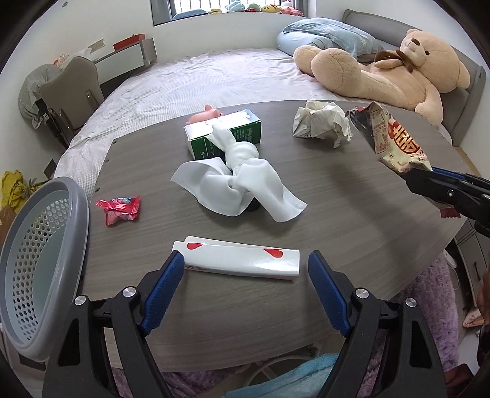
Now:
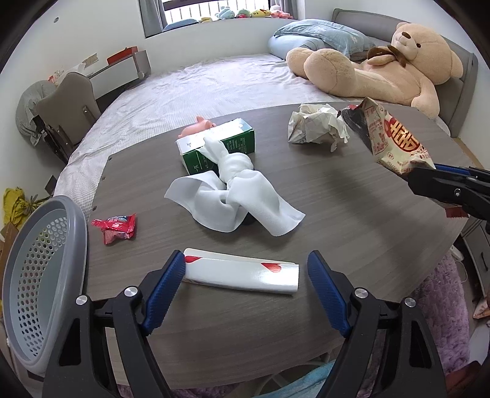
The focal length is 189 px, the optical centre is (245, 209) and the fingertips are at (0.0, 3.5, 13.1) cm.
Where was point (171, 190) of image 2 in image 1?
[178, 174]
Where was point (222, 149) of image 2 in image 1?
[230, 137]
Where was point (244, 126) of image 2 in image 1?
[251, 117]
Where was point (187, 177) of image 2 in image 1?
[195, 162]
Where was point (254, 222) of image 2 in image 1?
[258, 208]
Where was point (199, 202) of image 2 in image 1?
[205, 186]
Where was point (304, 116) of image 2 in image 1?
[310, 111]
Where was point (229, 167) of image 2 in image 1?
[237, 154]
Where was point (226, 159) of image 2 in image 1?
[234, 147]
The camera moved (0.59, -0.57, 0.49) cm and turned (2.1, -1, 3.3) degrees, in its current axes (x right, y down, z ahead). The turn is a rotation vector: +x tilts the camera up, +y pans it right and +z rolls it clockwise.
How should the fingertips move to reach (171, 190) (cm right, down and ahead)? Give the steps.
Match in image 1: (178, 174)
Lens distortion: small
Without the rotation = (178, 174) rotated by (-2.1, 1, -3.3) degrees = (180, 185)
Parallax in x = 180 - 171 = 9 px, too small to triangulate
Estimated depth ~ 15.4 cm
Right of the camera ~ -6.4 cm
Down from the camera ~ -1.6 cm
From the fingertips = (right, down, depth) - fingertips = (-6.4, -1.6, 15.4) - (0.0, 3.5, 13.1) = (-6.4, -5.1, 2.3) cm
Between the fingers? no
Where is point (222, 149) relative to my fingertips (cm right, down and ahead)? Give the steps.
Match in image 1: (230, 137)
Lens distortion: small
Without the rotation = (230, 137) rotated by (-2.1, 1, -3.3) degrees = (230, 146)
Parallax in x = 230 - 222 = 8 px, too small to triangulate
Estimated depth ~ 16.0 cm
Right of the camera ~ -2.1 cm
Down from the camera ~ -5.2 cm
From the fingertips = (right, down, depth) - fingertips = (-2.1, -5.2, 16.0) - (0.0, 3.5, 13.1) = (-2.1, -8.7, 2.9) cm
Between the fingers? no
